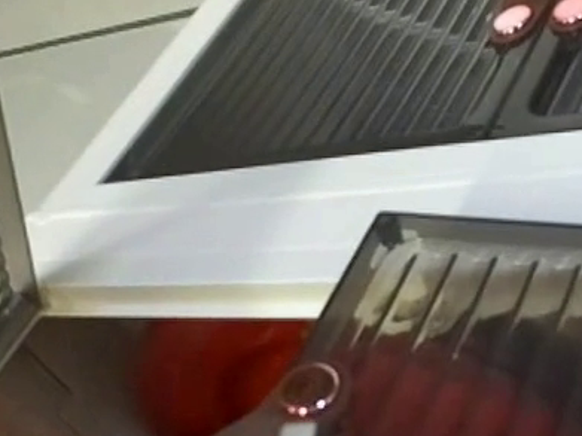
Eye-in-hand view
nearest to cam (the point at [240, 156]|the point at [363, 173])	The point at [363, 173].
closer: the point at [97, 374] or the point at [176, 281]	The point at [176, 281].
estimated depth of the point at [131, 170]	467mm.
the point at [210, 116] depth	469mm.
